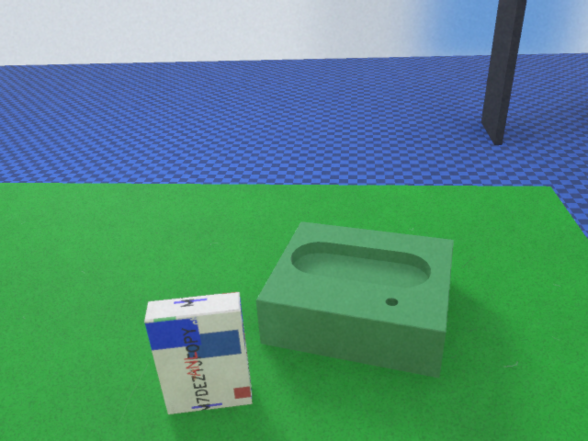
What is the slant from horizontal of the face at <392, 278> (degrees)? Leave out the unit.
0
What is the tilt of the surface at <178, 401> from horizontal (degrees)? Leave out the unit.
90
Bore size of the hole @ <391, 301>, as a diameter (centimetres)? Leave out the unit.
0.8
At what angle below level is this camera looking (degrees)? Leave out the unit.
31
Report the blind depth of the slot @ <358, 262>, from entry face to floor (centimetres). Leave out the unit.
1.0
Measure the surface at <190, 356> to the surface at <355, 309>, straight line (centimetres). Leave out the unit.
10.1
